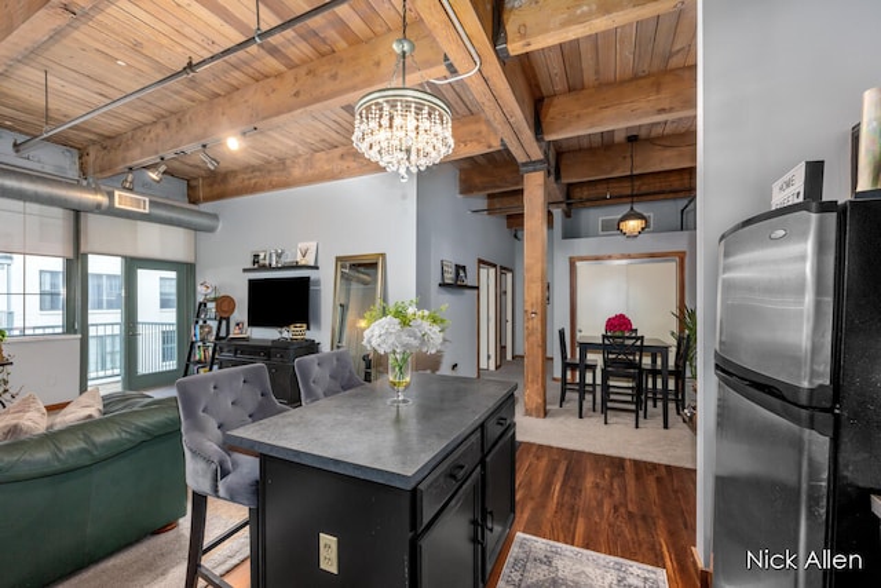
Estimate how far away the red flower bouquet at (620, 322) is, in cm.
436.7
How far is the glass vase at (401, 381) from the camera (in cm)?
183.8
